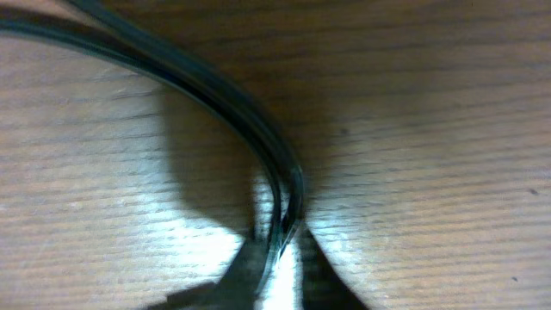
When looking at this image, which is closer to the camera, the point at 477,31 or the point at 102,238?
the point at 477,31

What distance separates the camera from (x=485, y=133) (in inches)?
3.28

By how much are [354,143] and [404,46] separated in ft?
0.095

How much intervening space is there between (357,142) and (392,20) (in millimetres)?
33

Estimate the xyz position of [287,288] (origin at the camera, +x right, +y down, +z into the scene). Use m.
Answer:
(0.003, 0.030, 0.063)

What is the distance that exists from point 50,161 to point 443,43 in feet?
0.382

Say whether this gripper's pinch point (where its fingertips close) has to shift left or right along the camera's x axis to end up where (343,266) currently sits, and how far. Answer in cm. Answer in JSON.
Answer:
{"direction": "right", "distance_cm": 2.7}

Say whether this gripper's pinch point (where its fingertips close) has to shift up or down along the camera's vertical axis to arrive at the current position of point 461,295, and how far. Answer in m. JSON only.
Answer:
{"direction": "down", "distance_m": 0.023}

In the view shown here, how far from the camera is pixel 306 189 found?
0.089 m

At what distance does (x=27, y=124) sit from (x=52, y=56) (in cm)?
2.2

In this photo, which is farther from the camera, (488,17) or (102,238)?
(102,238)

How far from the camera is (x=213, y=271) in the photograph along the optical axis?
103 mm

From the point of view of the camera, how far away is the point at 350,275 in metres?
0.106

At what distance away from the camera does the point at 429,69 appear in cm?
7.5

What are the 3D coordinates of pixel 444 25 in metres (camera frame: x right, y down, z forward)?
(0.044, -0.033, 0.071)

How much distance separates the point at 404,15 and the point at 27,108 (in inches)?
4.07

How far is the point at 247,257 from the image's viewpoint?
0.079 m

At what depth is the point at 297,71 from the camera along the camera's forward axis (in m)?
0.075

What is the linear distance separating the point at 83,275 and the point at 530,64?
0.159m

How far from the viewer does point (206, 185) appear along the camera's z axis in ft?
0.288

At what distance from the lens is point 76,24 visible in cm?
6.8

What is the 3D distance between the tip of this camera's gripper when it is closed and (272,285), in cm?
1.7

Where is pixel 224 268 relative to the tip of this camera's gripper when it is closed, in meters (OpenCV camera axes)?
(-0.018, 0.007, 0.007)

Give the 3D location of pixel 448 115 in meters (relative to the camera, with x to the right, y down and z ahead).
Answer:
(0.051, -0.011, 0.081)
